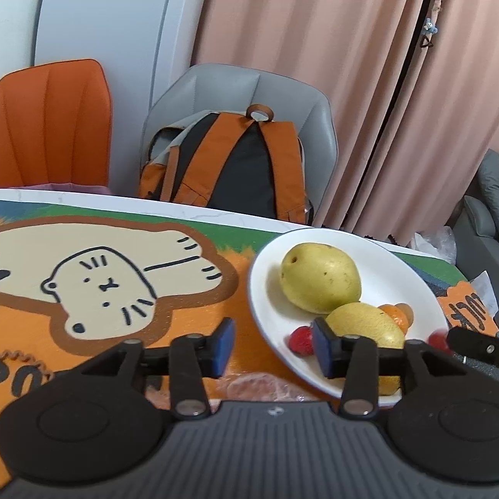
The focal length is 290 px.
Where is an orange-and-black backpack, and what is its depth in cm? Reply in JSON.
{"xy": [229, 162], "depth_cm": 55.1}
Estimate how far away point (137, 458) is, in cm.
4.1
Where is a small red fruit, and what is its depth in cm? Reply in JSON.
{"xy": [299, 340], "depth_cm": 21.5}
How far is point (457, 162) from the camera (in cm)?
146.6
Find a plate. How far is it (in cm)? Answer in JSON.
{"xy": [387, 279], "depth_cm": 30.9}
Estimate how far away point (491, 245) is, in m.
1.431
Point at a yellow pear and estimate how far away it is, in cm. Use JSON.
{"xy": [319, 278], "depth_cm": 22.7}
